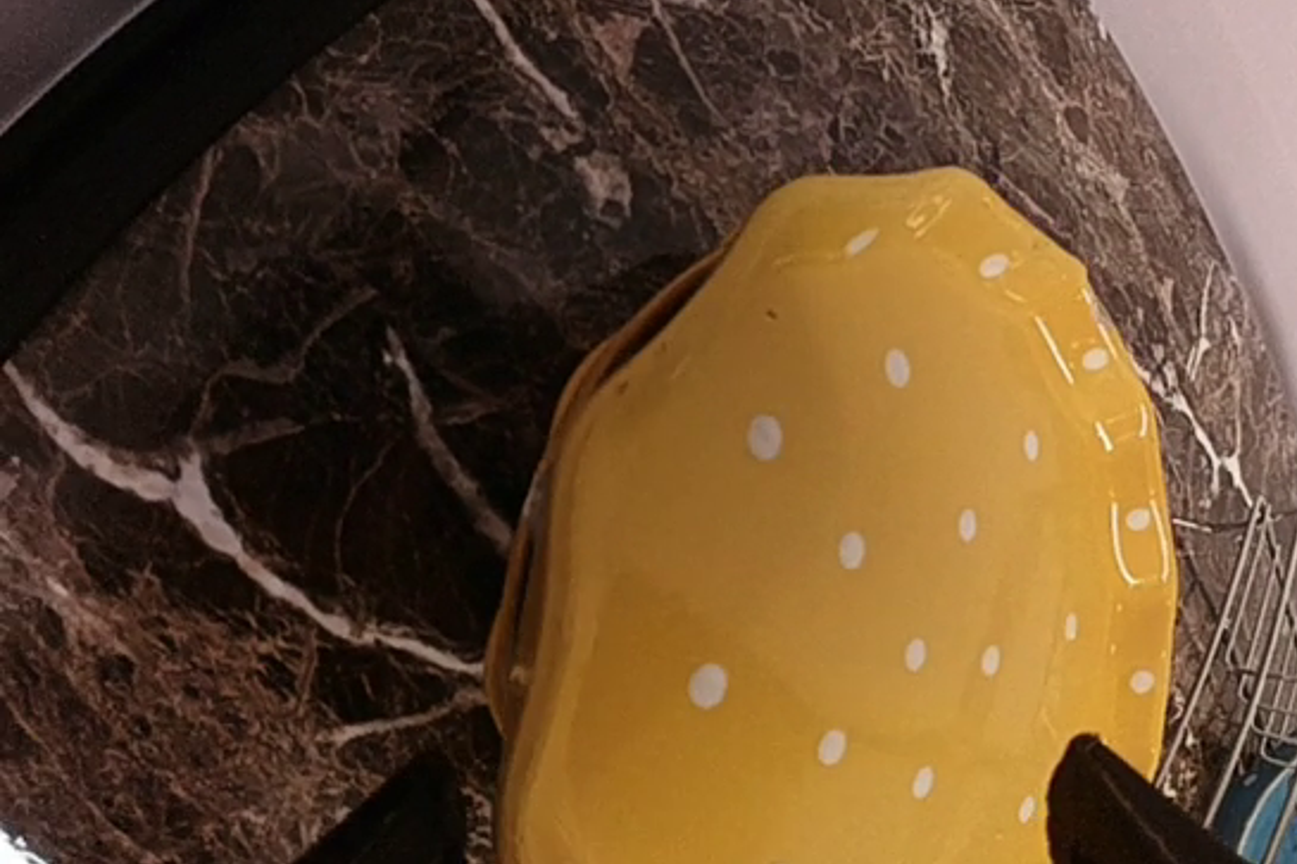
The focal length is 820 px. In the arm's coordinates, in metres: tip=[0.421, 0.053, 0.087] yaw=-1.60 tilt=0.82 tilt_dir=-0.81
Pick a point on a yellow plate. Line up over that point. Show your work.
Yellow plate: pixel (848, 543)
Where the gripper would land: (658, 744)
Offset right in the image: about 0.041 m
Offset up in the image: about 0.028 m
Image right, in the arm's axes = (cos(yaw), sin(yaw)) = (cos(-1.60), sin(-1.60)) = (-0.029, -1.000)
Image up, in the arm's axes = (-sin(yaw), cos(yaw)) = (1.000, -0.029)
Move = offset right * image right + offset up * image up = 0.041 * (-0.029, -1.000) + 0.028 * (1.000, -0.029) = (0.027, -0.042) m
Goal = tip + move = (0.421, 0.053) + (0.027, -0.042) = (0.448, 0.011) m
Distance to move = sqrt(0.027^2 + (-0.042)^2) = 0.050 m
Lined up before the move (within 0.02 m)? 0.050 >= 0.02, so no
